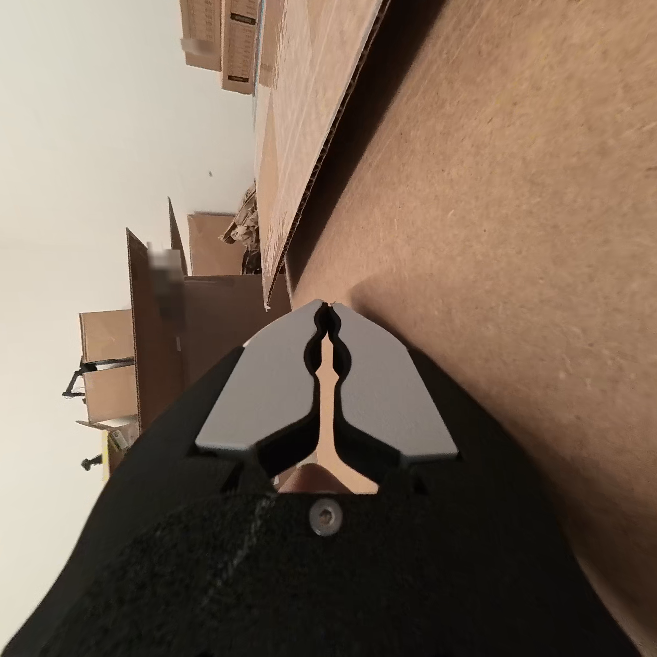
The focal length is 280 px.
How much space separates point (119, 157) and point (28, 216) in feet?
2.813

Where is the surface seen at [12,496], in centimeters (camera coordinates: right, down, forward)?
(-195.9, 104.0, 170.9)

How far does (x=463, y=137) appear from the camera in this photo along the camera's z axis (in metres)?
0.071

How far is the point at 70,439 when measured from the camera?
185.0 centimetres

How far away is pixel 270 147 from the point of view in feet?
0.727

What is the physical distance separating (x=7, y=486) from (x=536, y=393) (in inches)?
109.84

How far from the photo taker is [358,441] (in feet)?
0.222

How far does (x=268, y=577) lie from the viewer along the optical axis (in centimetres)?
4.2

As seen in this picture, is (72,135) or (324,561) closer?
(324,561)

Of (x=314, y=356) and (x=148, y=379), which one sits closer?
(x=314, y=356)

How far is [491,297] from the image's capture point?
67mm

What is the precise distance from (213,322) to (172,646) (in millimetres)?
833

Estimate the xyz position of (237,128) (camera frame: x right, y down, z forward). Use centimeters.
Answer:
(-43.2, -95.0, 130.7)

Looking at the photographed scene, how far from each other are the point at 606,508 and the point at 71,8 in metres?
1.486

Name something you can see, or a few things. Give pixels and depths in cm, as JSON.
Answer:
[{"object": "big brown cardboard panel", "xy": [498, 248], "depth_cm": 6.5}]

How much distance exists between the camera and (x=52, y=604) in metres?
0.041

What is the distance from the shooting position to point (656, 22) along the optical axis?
1.56 inches

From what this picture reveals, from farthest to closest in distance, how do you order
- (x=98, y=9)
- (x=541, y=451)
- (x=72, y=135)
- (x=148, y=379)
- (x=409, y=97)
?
(x=72, y=135) → (x=98, y=9) → (x=148, y=379) → (x=409, y=97) → (x=541, y=451)
